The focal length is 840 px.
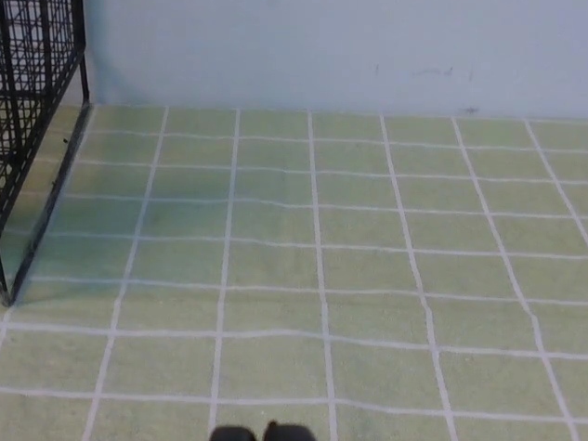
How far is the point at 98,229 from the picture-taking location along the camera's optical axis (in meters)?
0.449

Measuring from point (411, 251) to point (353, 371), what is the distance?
10.4 cm

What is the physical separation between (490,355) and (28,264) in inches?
8.98

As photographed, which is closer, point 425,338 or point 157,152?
point 425,338

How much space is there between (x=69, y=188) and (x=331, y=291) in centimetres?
17.1

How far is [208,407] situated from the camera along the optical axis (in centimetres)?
34.4

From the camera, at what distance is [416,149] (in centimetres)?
55.2

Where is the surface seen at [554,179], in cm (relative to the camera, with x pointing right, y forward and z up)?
(15.7, 52.9, 2.4)

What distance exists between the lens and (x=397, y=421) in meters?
0.345

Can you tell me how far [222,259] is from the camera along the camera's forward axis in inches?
17.11

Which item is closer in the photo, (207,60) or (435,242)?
(435,242)

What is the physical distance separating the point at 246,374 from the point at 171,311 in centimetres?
5.6

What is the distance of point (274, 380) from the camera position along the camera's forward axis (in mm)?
360

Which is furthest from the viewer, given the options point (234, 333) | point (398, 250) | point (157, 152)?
point (157, 152)

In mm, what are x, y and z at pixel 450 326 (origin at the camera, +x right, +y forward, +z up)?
(74, 401, -50)

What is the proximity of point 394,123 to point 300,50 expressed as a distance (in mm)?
80

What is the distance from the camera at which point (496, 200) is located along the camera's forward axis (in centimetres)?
50.4

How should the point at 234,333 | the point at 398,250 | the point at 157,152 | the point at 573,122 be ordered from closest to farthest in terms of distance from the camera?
1. the point at 234,333
2. the point at 398,250
3. the point at 157,152
4. the point at 573,122

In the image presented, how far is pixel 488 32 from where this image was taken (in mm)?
572

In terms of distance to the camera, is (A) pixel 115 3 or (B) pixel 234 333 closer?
(B) pixel 234 333

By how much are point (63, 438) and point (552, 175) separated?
34.5 centimetres

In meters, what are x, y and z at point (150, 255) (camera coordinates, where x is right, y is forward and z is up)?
(-0.074, 0.432, -0.018)

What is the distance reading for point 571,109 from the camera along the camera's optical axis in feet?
1.980
